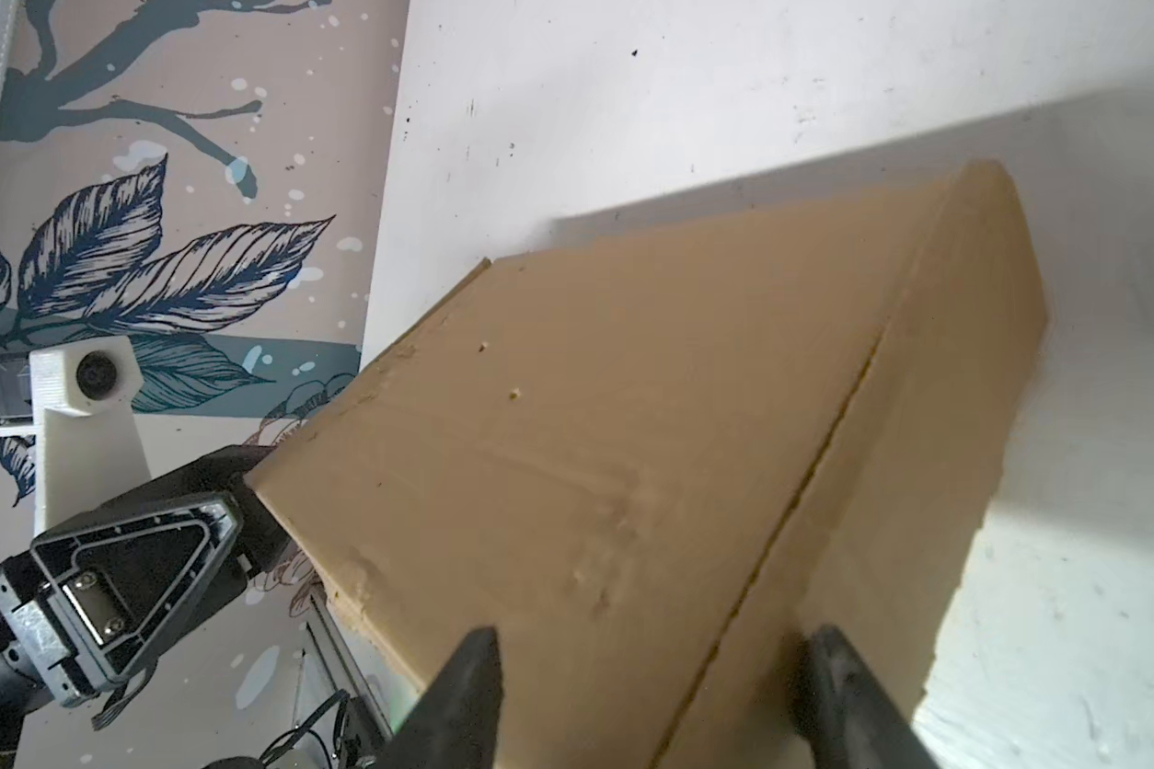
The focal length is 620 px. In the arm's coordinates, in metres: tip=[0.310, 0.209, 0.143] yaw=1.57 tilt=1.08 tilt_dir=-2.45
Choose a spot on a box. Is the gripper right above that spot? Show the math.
Box: pixel (670, 454)
Where the gripper would land: (650, 658)
Offset right in the picture ~ -0.020 m, ignoring height (the point only appears right of the landing spot because of the viewpoint)
Offset up in the picture ~ 0.030 m
Picture right, in the arm's axes = (cos(yaw), sin(yaw)) = (cos(1.57), sin(1.57)) = (0.001, 1.000)
Picture up, in the arm's axes = (-sin(yaw), cos(yaw)) = (-1.000, 0.001)
Move = offset right * picture right + offset up * picture up = -0.020 * (0.001, 1.000) + 0.030 * (-1.000, 0.001) = (-0.030, -0.020) m
New position = tip + move = (0.310, 0.209) + (-0.030, -0.020) = (0.280, 0.189) m
Distance to move = sqrt((-0.030)**2 + (-0.020)**2) = 0.036 m
Lined up (within 0.02 m)? 0.036 >= 0.02, so no
